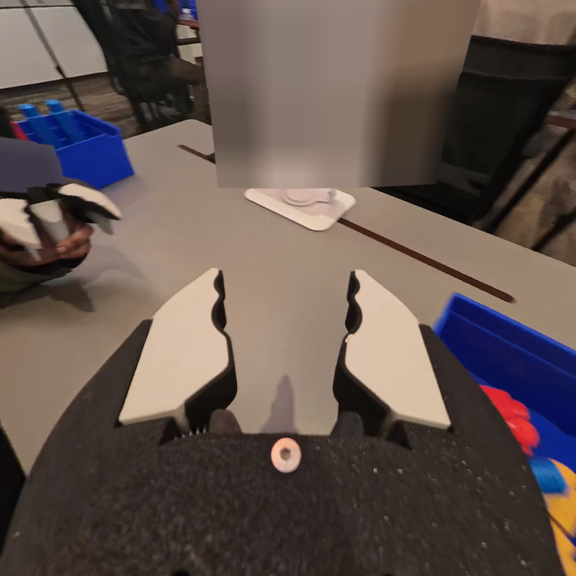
- more remote of the point at (187, 366) and the point at (168, 5): point at (168, 5)
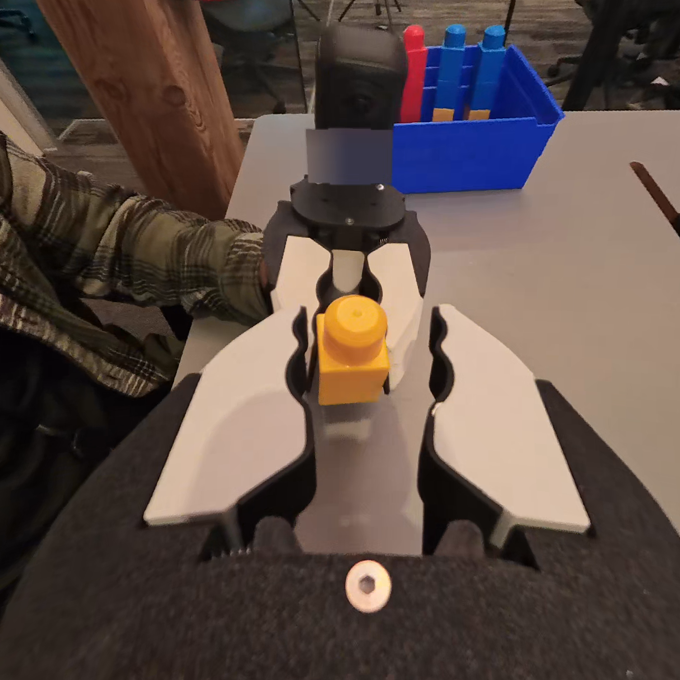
- more remote of the point at (441, 409) and the point at (192, 242): point at (192, 242)
